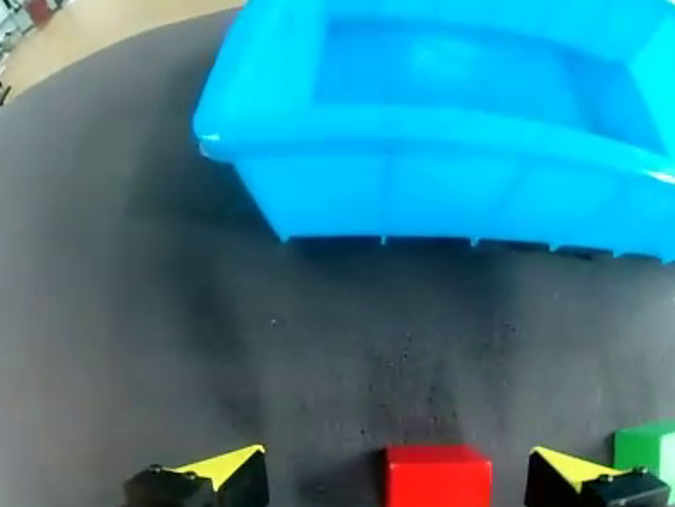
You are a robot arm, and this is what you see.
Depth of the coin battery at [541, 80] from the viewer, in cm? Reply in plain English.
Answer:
I don't see the coin battery anywhere in the frame.
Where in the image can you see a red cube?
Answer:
[435, 499]
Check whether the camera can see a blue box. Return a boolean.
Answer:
True
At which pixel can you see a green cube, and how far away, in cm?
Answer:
[663, 454], 6.9 cm
